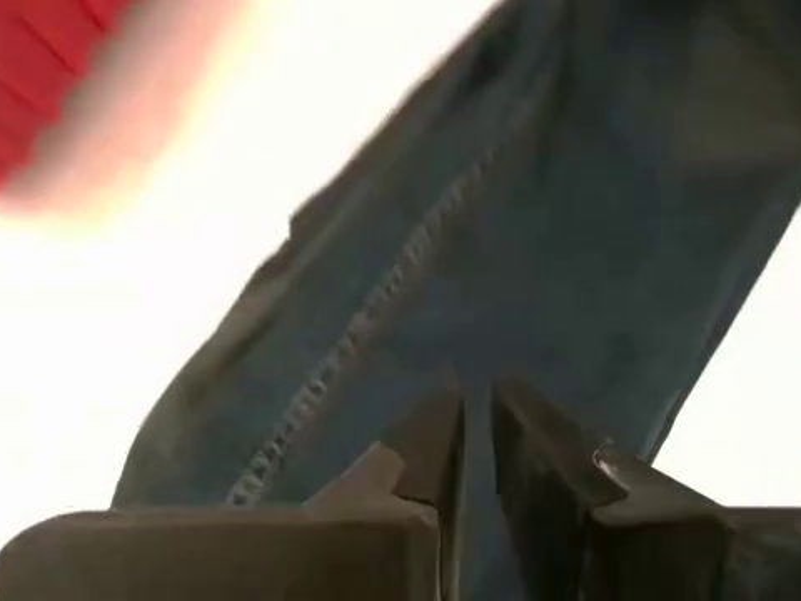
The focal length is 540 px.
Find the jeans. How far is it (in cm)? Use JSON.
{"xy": [533, 242], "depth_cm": 32.3}
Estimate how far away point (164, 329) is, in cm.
32.5
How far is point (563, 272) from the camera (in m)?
0.33
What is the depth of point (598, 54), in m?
0.34
